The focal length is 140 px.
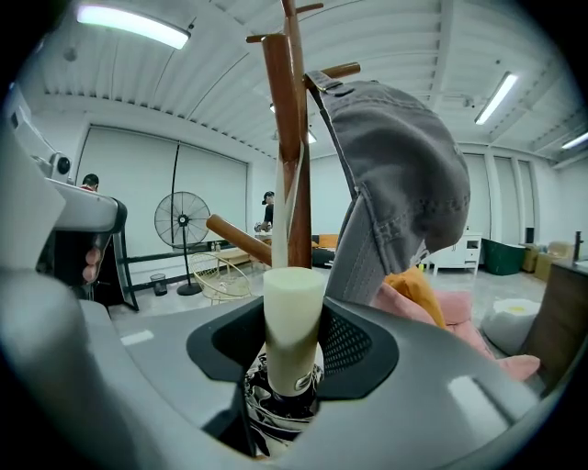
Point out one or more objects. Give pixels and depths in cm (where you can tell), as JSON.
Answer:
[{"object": "grey fabric cap", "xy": [404, 175]}, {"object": "coat stand", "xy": [280, 139], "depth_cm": 10.4}, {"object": "slanted wooden peg", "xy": [240, 238], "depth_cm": 14.2}, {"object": "umbrella", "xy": [294, 335], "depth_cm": 7.6}]

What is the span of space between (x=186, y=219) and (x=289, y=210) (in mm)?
2178

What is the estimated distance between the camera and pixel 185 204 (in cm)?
166.0

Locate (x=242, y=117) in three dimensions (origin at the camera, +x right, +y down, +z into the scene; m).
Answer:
(-0.955, -2.056, 2.048)

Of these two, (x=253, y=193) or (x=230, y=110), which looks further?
(x=253, y=193)

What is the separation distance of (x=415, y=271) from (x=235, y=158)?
3.745m

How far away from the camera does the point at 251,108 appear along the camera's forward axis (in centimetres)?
183.8

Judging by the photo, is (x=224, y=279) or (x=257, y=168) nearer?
(x=224, y=279)

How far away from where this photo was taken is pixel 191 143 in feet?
6.972

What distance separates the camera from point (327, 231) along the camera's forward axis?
3399mm

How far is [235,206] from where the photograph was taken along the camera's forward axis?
10.542 feet

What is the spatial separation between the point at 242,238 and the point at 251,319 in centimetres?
8.8

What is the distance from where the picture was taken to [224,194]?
9.668 ft

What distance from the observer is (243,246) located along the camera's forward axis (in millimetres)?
143

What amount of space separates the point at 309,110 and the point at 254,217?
2607mm

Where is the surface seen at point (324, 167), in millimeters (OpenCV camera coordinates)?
(792, -1615, 3369)

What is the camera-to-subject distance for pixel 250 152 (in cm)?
316.8
